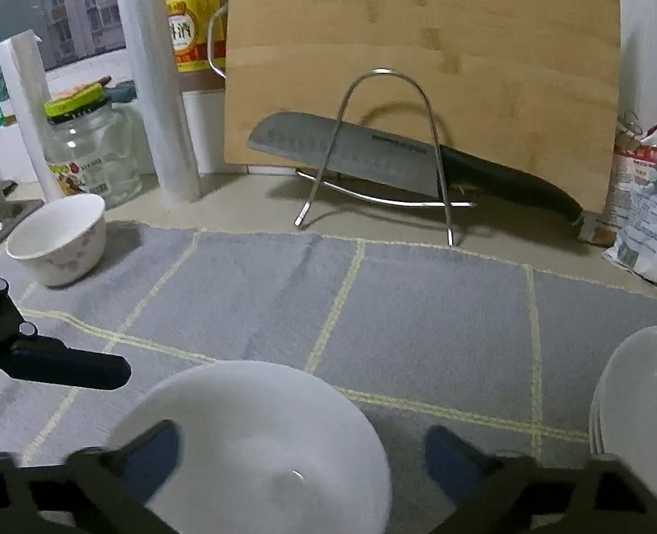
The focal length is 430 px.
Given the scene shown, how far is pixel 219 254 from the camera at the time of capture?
0.380m

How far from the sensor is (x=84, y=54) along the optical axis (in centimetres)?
60.2

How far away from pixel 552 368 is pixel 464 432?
85 mm

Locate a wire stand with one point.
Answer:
(331, 143)

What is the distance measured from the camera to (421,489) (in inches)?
7.99

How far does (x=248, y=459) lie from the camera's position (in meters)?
0.165

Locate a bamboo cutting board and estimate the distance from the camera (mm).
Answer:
[424, 43], 328 mm

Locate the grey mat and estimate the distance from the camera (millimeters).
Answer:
(435, 312), 309 millimeters

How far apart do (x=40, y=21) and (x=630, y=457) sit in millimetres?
975

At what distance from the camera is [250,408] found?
0.170 m

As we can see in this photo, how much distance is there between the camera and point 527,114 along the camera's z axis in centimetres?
32.3

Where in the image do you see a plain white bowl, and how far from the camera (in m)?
(260,453), 0.167 m

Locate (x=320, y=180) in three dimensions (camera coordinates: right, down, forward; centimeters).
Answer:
(-0.7, -7.8, 39.1)

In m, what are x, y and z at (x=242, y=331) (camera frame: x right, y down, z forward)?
(-0.061, 0.045, 0.302)

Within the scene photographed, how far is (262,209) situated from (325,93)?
0.462ft

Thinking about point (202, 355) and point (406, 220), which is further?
point (406, 220)

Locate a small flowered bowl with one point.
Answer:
(58, 242)

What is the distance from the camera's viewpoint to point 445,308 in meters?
0.313

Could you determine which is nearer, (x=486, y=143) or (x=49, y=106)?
(x=486, y=143)

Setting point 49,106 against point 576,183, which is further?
point 49,106

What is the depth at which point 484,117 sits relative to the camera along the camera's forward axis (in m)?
0.334

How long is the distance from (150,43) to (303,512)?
412mm
